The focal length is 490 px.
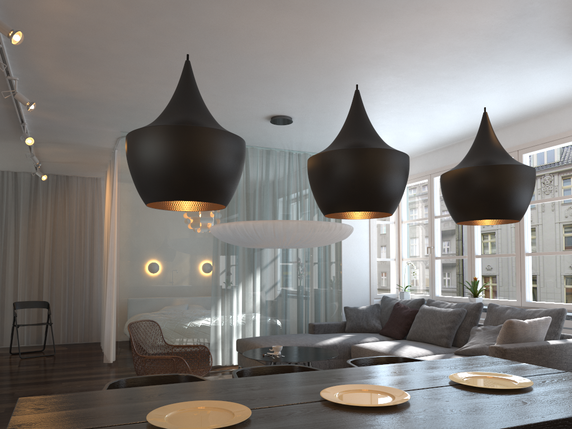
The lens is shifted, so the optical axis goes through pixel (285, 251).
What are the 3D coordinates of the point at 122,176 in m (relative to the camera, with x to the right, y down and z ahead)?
(-1.85, -0.85, 5.59)

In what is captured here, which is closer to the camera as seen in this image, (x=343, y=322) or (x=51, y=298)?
(x=343, y=322)

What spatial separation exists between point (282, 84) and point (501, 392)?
3.09 meters

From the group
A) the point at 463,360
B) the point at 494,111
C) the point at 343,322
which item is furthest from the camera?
the point at 343,322

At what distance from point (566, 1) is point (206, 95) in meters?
2.83

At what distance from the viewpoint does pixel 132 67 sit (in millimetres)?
3858

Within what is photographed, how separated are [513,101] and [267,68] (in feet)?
7.91

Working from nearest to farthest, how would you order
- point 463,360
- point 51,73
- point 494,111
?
point 463,360, point 51,73, point 494,111

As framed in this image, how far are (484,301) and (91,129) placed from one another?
15.9 ft

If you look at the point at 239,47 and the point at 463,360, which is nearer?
the point at 463,360

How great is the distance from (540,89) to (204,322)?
166 inches

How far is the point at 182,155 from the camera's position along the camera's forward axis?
60.4 inches

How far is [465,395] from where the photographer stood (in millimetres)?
2022

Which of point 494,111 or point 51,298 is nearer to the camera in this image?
point 494,111

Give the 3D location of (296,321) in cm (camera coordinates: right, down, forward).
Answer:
(13, 90, 639)

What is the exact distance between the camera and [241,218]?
20.1 ft

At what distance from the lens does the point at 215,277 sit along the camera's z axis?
5.98 m

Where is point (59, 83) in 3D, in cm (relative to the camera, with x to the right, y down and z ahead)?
(-192, -142, 419)

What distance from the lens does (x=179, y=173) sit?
1547mm

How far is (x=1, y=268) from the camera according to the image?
7.69 meters

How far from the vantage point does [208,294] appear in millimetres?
5933

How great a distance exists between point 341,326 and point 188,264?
205 cm

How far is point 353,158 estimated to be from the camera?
1811 millimetres
